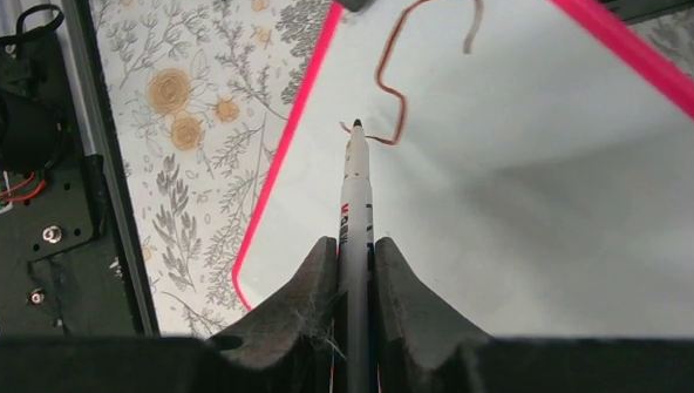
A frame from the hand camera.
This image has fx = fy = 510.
Q: Checking: how far is the point at (82,126) from my camera right now? (Unit: mm)
A: 439
Q: 50 millimetres: is the point at (592,51) farther than that from the camera? (Y/N)
A: Y
Q: Report the depth value at the point at (15,33). (Unit: mm)
A: 436
